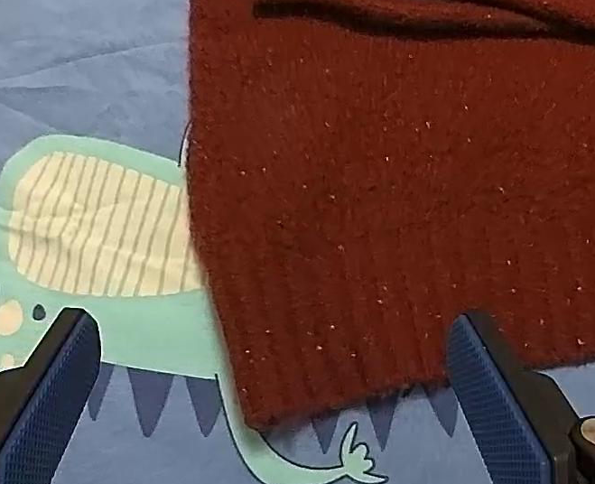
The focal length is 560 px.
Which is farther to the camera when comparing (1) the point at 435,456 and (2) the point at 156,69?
(2) the point at 156,69

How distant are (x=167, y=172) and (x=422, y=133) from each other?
12.9 centimetres

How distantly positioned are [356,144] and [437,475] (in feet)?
0.521

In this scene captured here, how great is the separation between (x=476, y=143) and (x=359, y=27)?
9.5 cm

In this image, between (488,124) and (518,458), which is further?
(488,124)

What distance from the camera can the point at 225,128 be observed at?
0.273 metres

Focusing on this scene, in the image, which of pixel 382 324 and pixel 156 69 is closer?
pixel 382 324

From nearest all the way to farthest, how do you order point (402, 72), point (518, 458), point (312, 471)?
point (518, 458)
point (312, 471)
point (402, 72)

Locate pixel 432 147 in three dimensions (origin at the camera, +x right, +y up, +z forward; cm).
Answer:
(6.7, 4.5, 26.9)

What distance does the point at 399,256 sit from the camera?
24.4 centimetres

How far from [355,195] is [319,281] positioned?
4.7 centimetres

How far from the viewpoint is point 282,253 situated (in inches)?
9.54

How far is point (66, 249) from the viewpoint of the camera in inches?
10.23

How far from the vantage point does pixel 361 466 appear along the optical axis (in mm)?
217

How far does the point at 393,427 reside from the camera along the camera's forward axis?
222 mm

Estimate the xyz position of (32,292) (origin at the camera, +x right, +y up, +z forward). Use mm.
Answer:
(-128, -27, 251)

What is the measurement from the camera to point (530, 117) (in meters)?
0.275

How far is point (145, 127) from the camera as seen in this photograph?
28.5 centimetres

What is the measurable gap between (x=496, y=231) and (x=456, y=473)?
0.109m

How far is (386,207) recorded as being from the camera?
25.6cm

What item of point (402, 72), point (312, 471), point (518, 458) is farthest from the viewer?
point (402, 72)

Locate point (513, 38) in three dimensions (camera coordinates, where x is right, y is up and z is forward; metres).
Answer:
(0.128, 0.115, 0.295)

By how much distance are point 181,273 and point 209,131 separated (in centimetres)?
7.3
